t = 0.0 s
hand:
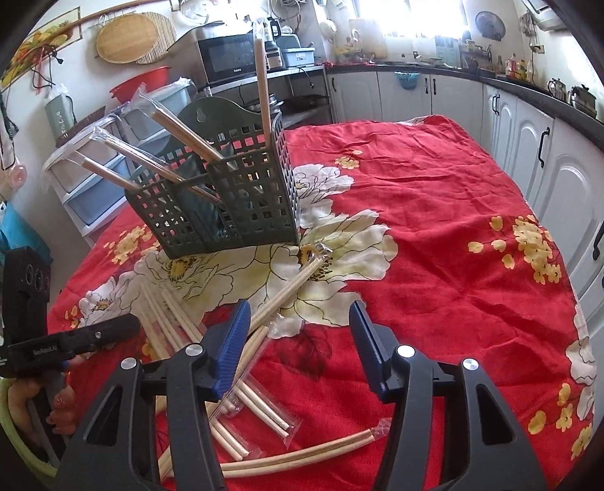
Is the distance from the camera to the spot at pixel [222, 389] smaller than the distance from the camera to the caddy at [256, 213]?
yes
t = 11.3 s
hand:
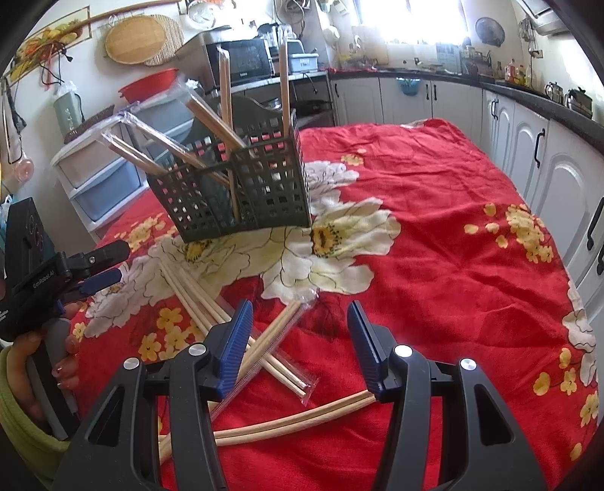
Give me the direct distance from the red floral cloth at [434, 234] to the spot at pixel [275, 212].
about 17.0 centimeters
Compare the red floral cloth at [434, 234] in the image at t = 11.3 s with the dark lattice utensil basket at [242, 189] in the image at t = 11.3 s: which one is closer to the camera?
the red floral cloth
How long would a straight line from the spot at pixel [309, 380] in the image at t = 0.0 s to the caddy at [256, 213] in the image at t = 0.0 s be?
about 15.3 centimeters
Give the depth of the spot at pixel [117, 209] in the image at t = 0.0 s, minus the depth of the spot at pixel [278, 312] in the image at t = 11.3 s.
51.4 centimeters
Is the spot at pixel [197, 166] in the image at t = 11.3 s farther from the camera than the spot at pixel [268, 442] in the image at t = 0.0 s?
yes
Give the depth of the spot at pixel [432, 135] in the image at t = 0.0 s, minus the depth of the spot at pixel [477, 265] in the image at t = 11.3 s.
21.4 centimeters
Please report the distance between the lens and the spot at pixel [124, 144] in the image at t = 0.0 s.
about 14.4 centimeters
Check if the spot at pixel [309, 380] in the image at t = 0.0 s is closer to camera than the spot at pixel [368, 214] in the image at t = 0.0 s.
yes
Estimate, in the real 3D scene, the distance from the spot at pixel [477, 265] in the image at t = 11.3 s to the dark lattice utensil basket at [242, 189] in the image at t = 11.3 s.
about 24.8 centimeters
